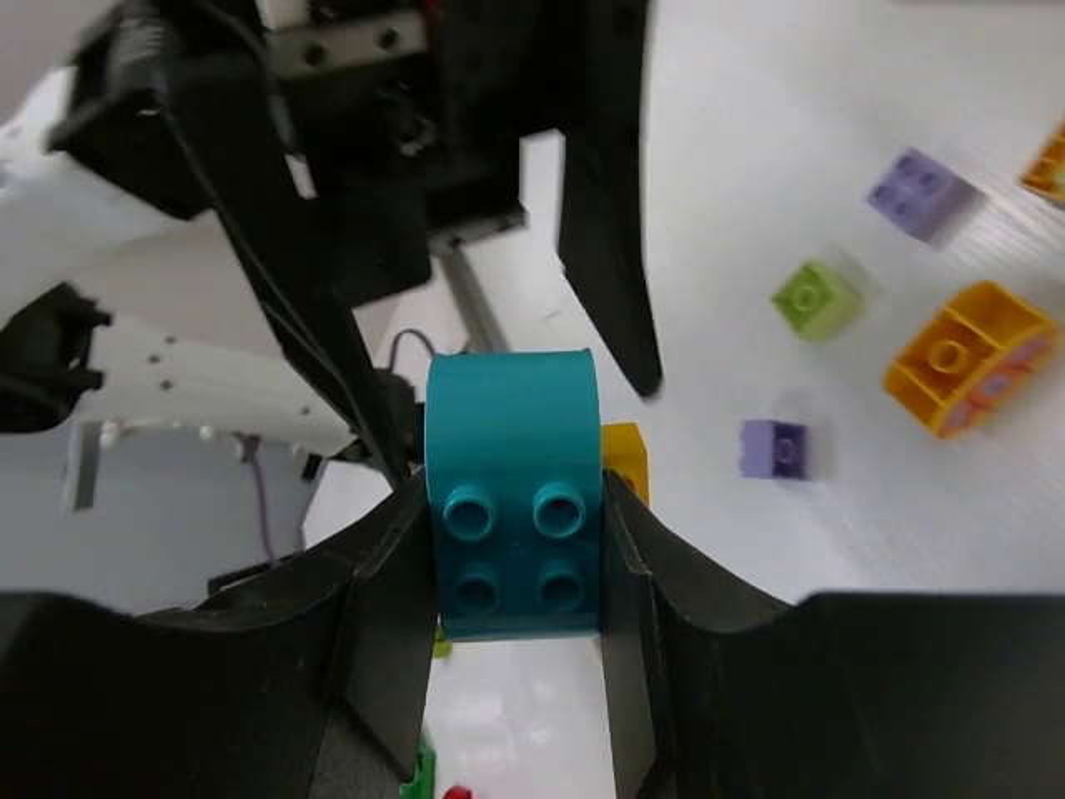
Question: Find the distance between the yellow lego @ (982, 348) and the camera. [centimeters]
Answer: Looks like 26.3 cm.

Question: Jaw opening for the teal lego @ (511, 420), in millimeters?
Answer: My estimate is 31 mm.

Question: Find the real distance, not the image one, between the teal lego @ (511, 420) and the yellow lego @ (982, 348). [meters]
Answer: I get 0.236 m.

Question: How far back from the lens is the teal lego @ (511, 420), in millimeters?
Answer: It's about 117 mm away.

